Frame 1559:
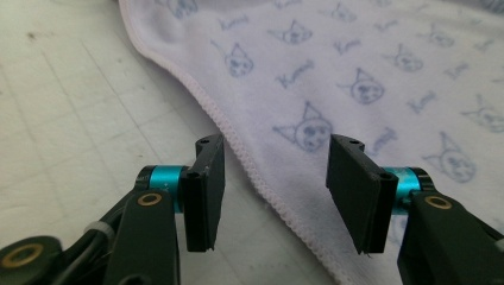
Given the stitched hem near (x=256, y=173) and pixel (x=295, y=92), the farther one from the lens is pixel (x=295, y=92).
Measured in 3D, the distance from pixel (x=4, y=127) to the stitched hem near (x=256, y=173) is 11.3 cm.
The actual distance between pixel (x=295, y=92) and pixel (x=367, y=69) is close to 6.4 cm.
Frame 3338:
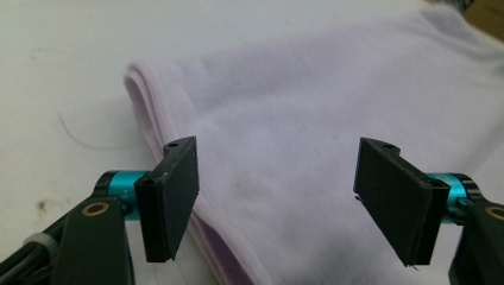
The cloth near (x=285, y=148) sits 16.0 cm from the camera.
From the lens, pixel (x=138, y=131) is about 14.8 cm away.
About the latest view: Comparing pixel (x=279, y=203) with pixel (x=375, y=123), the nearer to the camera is pixel (x=279, y=203).
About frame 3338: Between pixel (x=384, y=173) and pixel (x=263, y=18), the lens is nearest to pixel (x=384, y=173).
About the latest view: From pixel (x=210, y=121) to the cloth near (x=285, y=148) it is 4.9 cm.
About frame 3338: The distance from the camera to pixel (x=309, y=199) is 12.9 cm.
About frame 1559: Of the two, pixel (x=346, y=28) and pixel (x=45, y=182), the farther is pixel (x=346, y=28).
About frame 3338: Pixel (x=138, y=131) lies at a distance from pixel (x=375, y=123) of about 16.5 cm.
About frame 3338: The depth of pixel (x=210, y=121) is 16.1 cm.
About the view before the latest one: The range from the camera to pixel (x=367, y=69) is 17.1 cm.
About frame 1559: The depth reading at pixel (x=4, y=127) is 11.3 cm.
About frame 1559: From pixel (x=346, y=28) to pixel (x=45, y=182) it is 20.5 cm.
